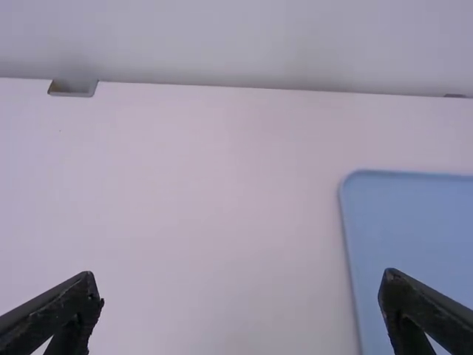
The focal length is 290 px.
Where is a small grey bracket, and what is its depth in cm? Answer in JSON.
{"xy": [72, 89], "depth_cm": 41.7}
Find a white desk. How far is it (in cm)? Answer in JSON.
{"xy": [222, 222], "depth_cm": 32.2}
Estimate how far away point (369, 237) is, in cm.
31.7
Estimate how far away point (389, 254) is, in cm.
30.9
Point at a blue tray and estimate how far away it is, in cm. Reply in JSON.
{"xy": [414, 222], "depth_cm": 32.8}
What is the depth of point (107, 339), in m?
0.262
